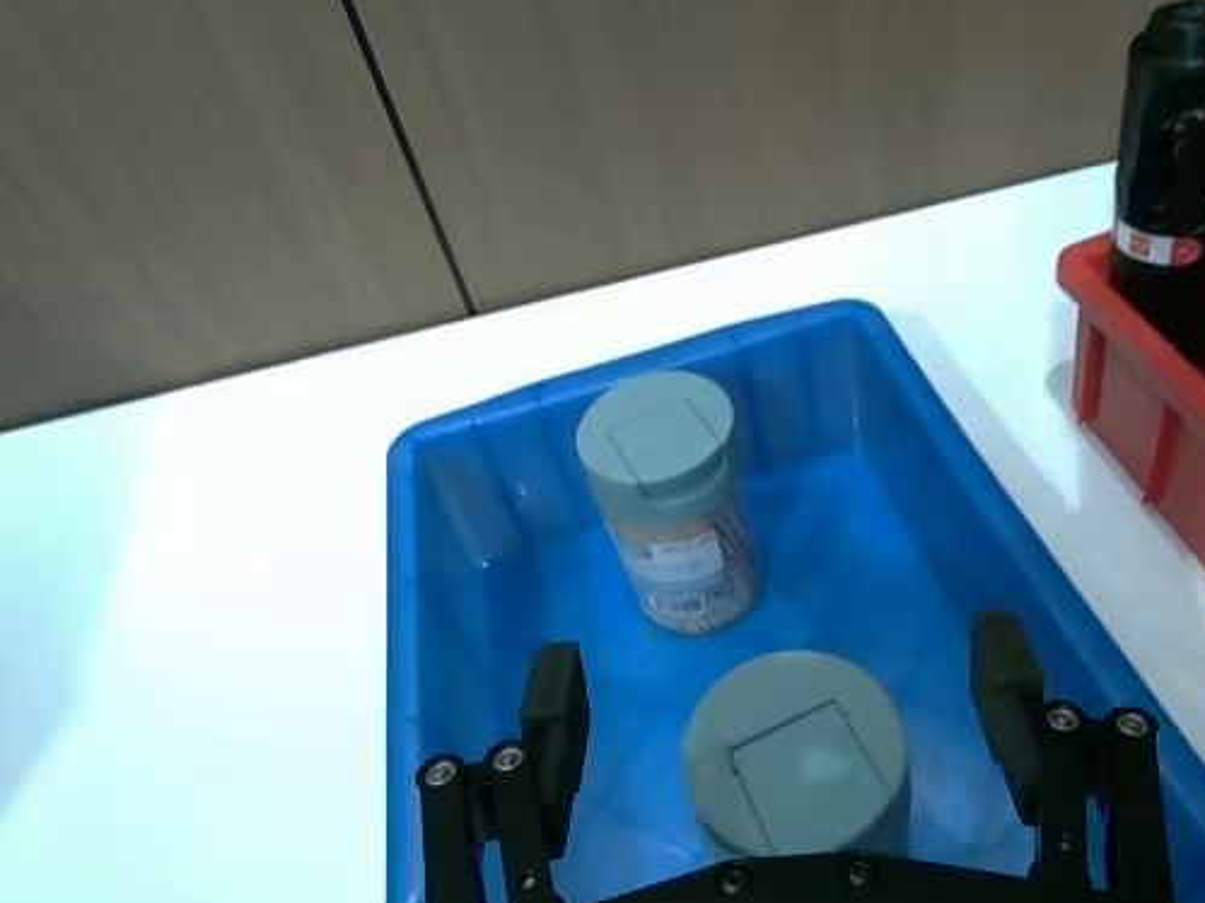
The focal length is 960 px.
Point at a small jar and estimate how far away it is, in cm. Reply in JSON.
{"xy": [655, 438], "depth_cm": 28.7}
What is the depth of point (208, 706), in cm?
34.2
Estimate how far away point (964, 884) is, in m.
0.14
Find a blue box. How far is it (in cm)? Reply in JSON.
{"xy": [892, 534], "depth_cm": 34.9}
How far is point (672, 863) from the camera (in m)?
0.27
